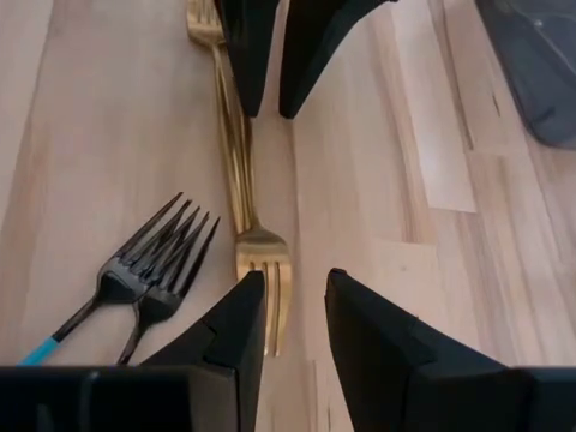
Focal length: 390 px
1. Q: in the gripper's own frame, how should the end effector translate to align with the light blue handle, in metres?
left 0.093m; down 0.044m
2. gripper axis vs the dark fork at (147, 264): inside 0.03m? True or false?
false
3. After going 0.06m forward, am I still short of the light blue handle? True or false?
false
